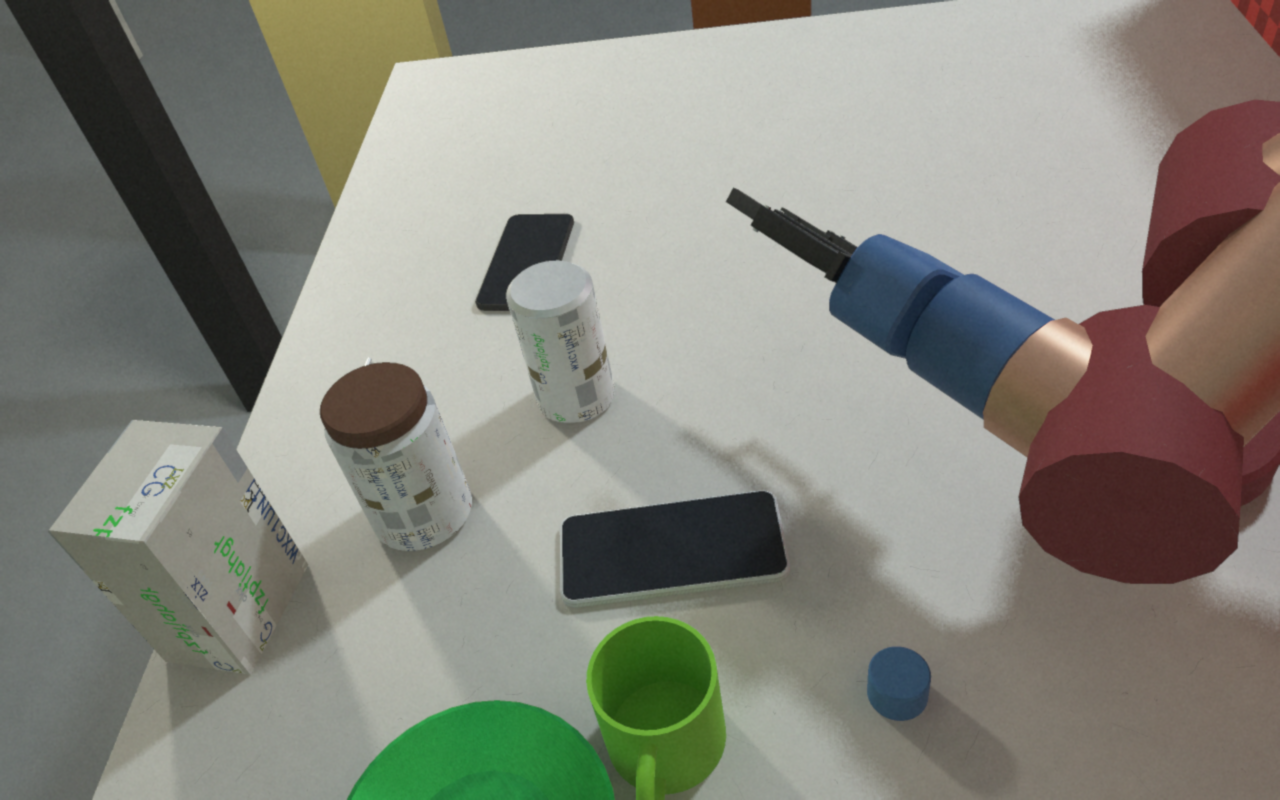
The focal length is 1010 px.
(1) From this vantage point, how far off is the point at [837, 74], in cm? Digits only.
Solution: 115.9
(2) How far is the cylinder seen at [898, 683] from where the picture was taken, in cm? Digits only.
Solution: 60.0
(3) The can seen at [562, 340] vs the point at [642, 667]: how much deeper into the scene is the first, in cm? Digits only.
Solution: 12.5
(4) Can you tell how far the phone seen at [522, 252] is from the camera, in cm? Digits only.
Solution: 98.4
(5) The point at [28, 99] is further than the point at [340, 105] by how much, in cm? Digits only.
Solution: 121.3
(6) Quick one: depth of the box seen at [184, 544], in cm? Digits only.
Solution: 62.0
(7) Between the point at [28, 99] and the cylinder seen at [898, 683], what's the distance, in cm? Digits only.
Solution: 380.2
